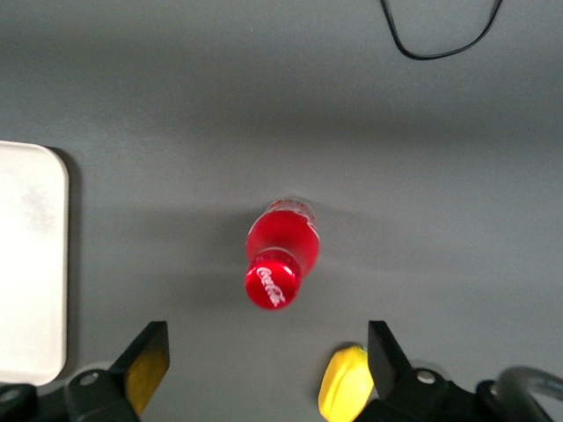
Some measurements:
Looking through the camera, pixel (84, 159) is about 346 millimetres away.
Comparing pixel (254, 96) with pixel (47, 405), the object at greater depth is pixel (254, 96).
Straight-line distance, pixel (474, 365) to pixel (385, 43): 339 millimetres.
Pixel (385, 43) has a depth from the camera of 319 millimetres.
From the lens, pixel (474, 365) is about 352 millimetres away.
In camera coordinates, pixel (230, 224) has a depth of 347 millimetres.
